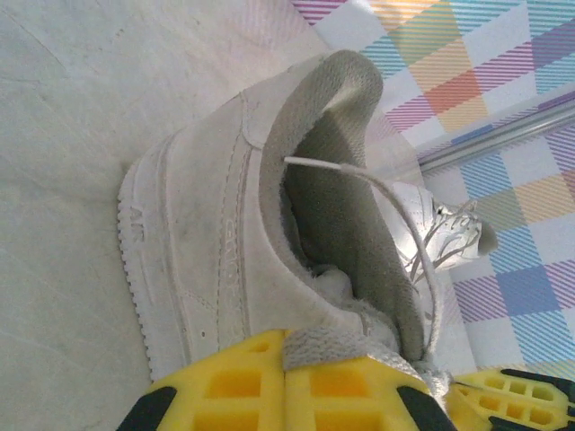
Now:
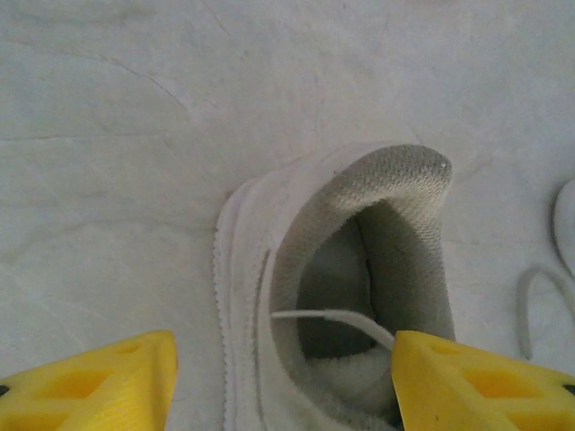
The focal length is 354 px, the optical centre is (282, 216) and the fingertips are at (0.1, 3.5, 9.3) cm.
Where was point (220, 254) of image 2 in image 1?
[140, 215]
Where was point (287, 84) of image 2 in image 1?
[164, 72]
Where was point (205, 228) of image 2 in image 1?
[103, 200]
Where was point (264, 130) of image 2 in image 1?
[150, 108]
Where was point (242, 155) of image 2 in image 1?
[132, 128]
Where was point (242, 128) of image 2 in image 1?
[128, 101]
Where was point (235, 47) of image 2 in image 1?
[110, 21]
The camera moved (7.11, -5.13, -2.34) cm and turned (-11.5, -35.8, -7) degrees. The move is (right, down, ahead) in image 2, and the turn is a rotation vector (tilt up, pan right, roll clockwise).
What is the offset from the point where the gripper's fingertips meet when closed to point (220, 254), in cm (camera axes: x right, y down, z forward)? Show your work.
Match in image 1: (140, 215)
Lens distortion: small
Corrected for the turn = (140, 215) rotated by (11.5, 35.8, 7) degrees = (375, 139)
Disparity in x = 375 - 220 = 155 px
Pixels from centre = 375 - 282 = 93 px
Depth = (focal length · move right - pixels from centre · move ahead) / disparity = (354 · 7.11 - 93 · (-2.34)) / 155 = (2516.94 - (-217.62)) / 155 = 2734.56 / 155 = 17.6 cm
Right of the camera = (x - centre x) · depth / focal length = (220 - 282) · 17.6 / 354 = -3.1 cm
Down from the camera = (y - centre y) · depth / focal length = (254 - 216) · 17.6 / 354 = 1.9 cm
Offset = (right, down, depth) - fingertips = (-3.1, 1.9, 17.6) - (0.1, 3.5, 9.3) = (-3.2, -1.6, 8.3) cm
Would the fingertips close on that exact spot? no
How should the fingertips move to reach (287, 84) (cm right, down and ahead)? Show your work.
Match in image 1: (164, 72)
Lens distortion: small
Corrected for the turn = (164, 72) rotated by (11.5, 35.8, 7) degrees = (419, -24)
Disparity in x = 419 - 287 = 132 px
Pixels from centre = 419 - 282 = 137 px
Depth = (focal length · move right - pixels from centre · move ahead) / disparity = (354 · 7.11 - 137 · (-2.34)) / 132 = (2516.94 - (-320.58)) / 132 = 2837.52 / 132 = 21.5 cm
Right of the camera = (x - centre x) · depth / focal length = (287 - 282) · 21.5 / 354 = 0.3 cm
Down from the camera = (y - centre y) · depth / focal length = (84 - 216) · 21.5 / 354 = -8.0 cm
Offset = (right, down, depth) - fingertips = (0.3, -8.0, 21.5) - (0.1, 3.5, 9.3) = (0.2, -11.5, 12.2) cm
Would the fingertips close on that exact spot? no
